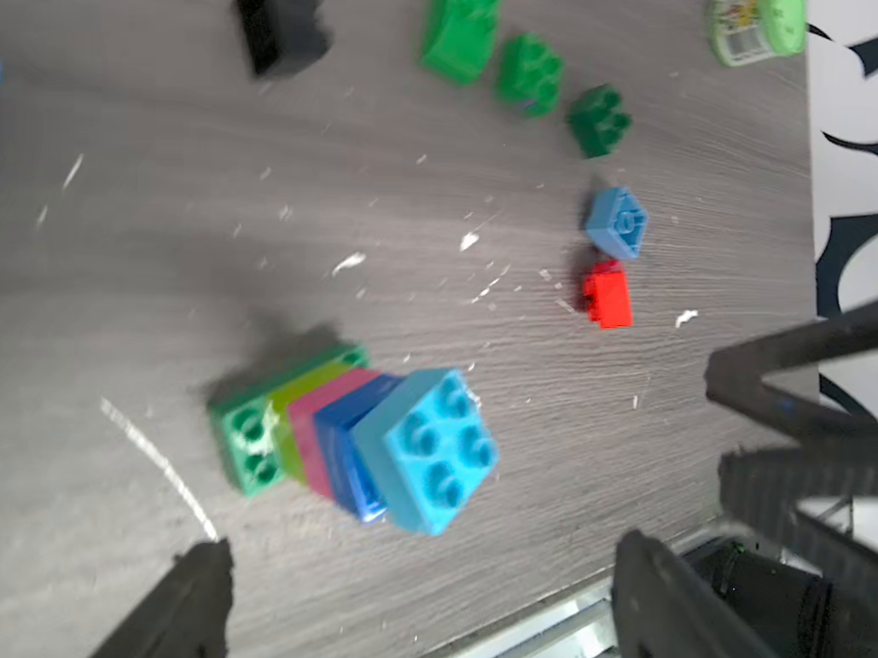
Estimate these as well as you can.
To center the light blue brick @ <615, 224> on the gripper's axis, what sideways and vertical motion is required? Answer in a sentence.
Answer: In the tool frame, pointing the fingers straight at the light blue brick @ <615, 224> calls for a shift of 124 mm to the right and 60 mm down.
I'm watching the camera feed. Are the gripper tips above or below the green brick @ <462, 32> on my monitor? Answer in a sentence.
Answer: In the photo, the gripper tips are below the green brick @ <462, 32>.
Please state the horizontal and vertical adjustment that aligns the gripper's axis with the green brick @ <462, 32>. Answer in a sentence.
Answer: The alignment correction needed for the green brick @ <462, 32> in the gripper frame is 23 mm to the right and 50 mm up.
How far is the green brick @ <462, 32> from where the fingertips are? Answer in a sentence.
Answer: The distance separating the green brick @ <462, 32> from the fingertips is 245 mm.
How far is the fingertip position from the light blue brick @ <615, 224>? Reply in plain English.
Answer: Distance from the fingertips to the light blue brick @ <615, 224>: 297 mm.
